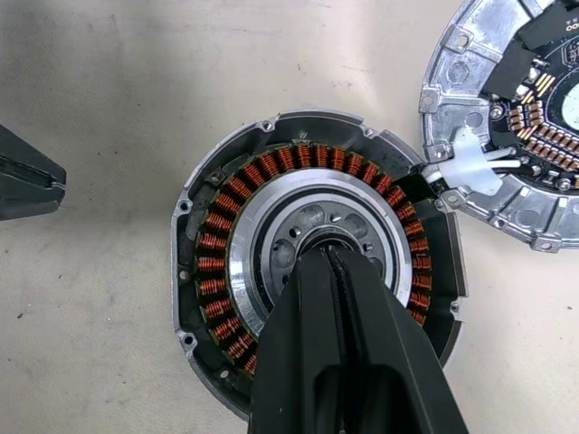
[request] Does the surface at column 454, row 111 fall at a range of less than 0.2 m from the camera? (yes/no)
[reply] yes
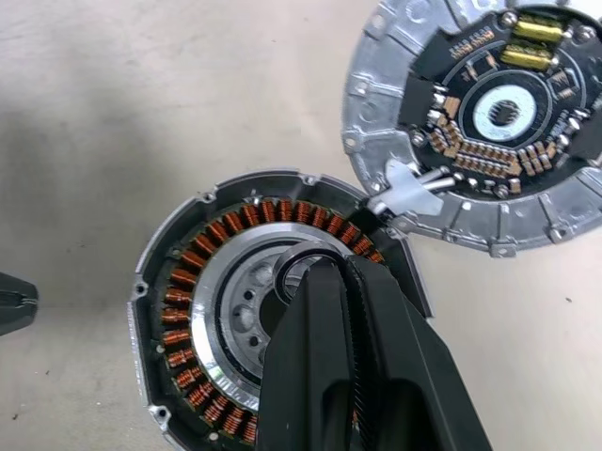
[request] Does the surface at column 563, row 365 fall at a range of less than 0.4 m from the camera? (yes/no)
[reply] yes
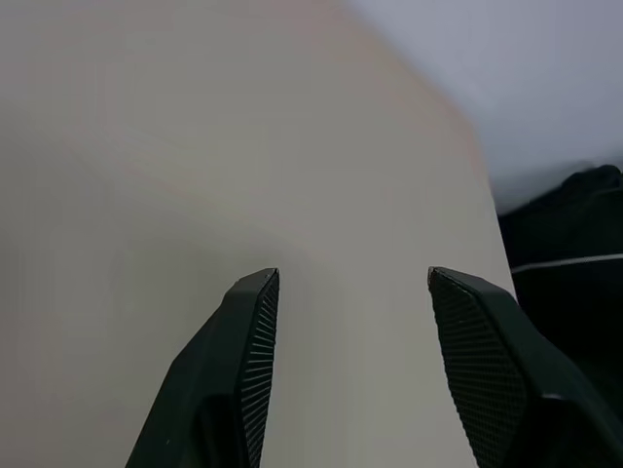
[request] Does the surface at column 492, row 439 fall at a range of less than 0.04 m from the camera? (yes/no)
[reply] no
